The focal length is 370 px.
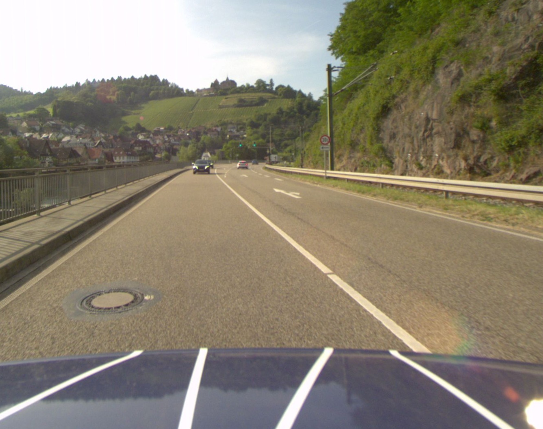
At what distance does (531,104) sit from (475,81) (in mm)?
3582

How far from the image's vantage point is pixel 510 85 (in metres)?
19.5

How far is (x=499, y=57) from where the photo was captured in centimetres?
2025

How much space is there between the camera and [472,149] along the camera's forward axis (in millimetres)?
22342

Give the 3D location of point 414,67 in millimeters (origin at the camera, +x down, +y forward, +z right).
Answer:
(-11403, 29588, 10540)

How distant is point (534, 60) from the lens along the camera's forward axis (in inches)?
744

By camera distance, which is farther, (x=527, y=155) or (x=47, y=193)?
(x=527, y=155)

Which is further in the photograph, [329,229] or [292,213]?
[292,213]

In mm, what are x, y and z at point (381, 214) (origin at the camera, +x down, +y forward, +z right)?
(-70, 11154, 2893)

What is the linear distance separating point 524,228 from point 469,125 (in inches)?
639

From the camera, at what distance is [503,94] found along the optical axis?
65.8 feet

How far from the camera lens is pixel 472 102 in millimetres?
22076

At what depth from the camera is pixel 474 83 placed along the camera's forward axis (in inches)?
839

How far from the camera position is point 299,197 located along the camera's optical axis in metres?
15.7

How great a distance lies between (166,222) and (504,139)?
1758 cm

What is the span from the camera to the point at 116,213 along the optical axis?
36.1 ft

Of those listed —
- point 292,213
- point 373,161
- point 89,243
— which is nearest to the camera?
point 89,243

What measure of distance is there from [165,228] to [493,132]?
18.7 metres

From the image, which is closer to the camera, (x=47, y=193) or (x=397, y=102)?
(x=47, y=193)

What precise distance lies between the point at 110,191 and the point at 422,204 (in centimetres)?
1285

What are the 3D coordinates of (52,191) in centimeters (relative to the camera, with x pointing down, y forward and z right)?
(-58, 941, -616)

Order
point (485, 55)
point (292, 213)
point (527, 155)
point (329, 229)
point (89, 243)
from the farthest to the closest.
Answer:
point (485, 55), point (527, 155), point (292, 213), point (329, 229), point (89, 243)

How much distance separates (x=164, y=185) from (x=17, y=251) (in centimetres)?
1715
